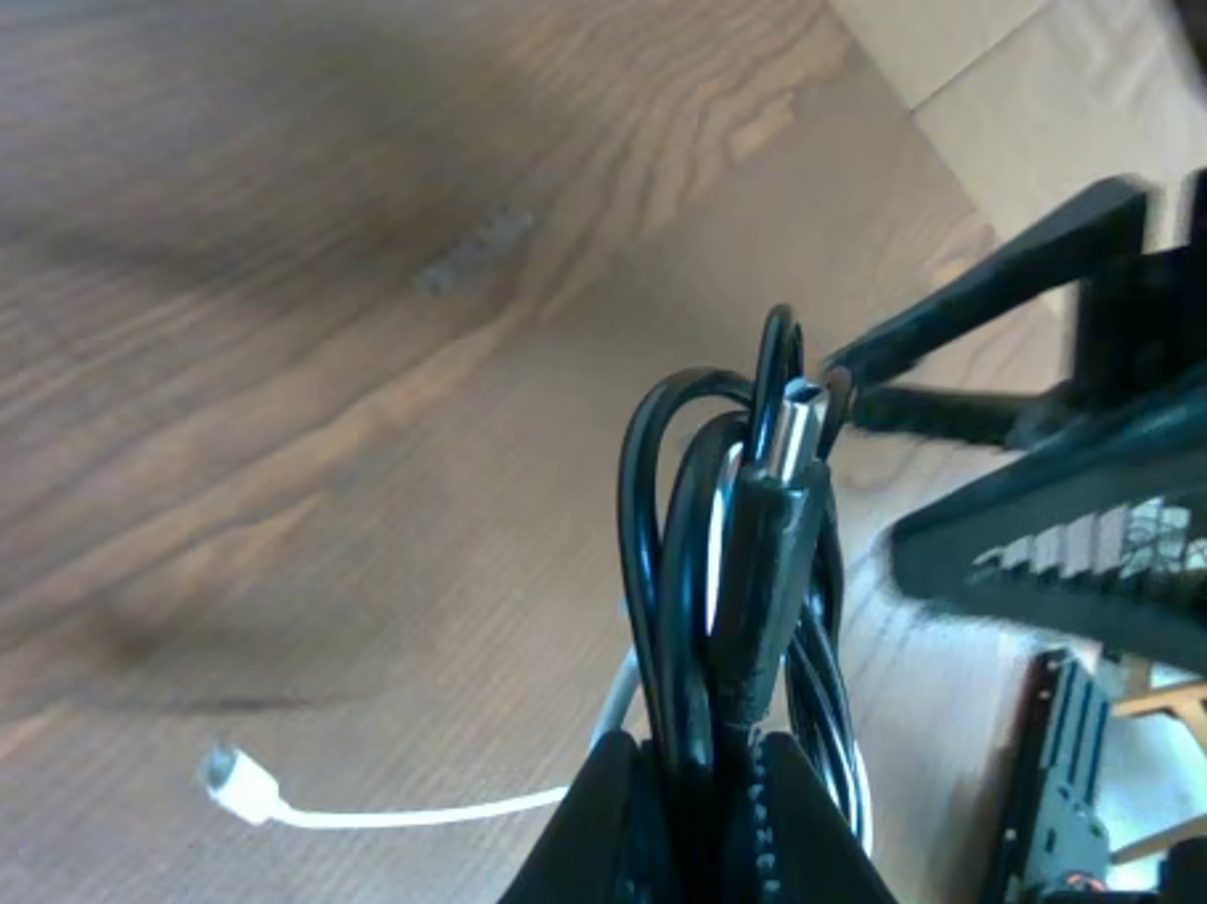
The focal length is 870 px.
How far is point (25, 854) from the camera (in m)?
0.235
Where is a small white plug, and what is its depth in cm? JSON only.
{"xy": [240, 783], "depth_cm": 27.2}
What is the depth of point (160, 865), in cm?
25.3
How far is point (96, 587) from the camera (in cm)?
26.6
